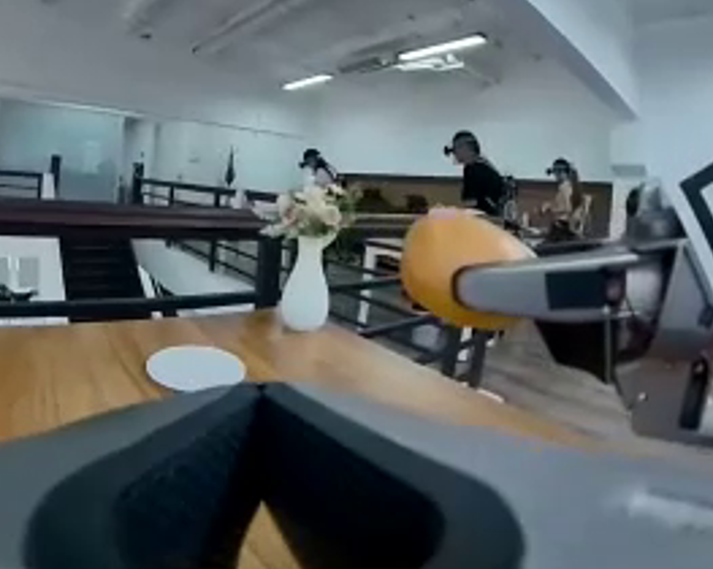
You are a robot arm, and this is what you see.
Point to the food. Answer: <440, 261>
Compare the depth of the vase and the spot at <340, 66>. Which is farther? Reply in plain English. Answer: The spot at <340, 66> is deeper.
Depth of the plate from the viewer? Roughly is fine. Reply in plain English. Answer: Somewhere near 0.7 metres.
